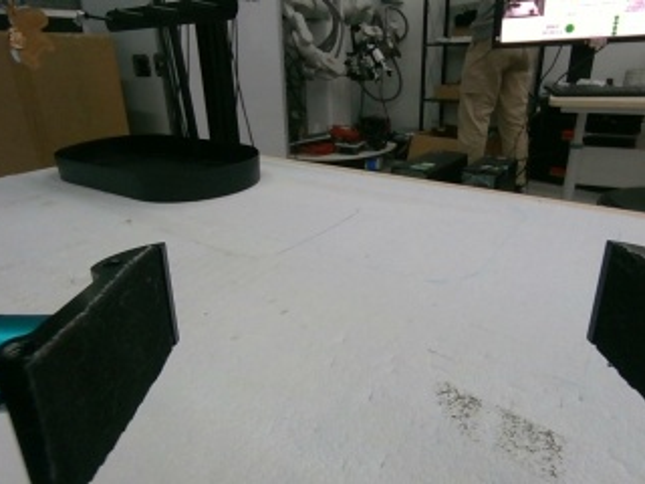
how far away is the point at <41, 295> from the point at <214, 210>
Use mm. 169 millimeters
The point at <482, 218> is how far from the camera? Use mm. 370 millimeters
Determine the distance from the point at <482, 218> to the point at <283, 390>. Use mm. 250 millimeters
Is the point at <486, 335> at a shallower depth than the point at <41, 295>? yes
Which object has the greater depth, the point at <214, 210> or the point at <484, 255>? the point at <214, 210>
Depth reading at the point at <309, 273>? Use mm. 293 millimeters
Estimate how far the point at <486, 335> lies from the point at <484, 255> in the physical scene. Use mm. 100 millimeters
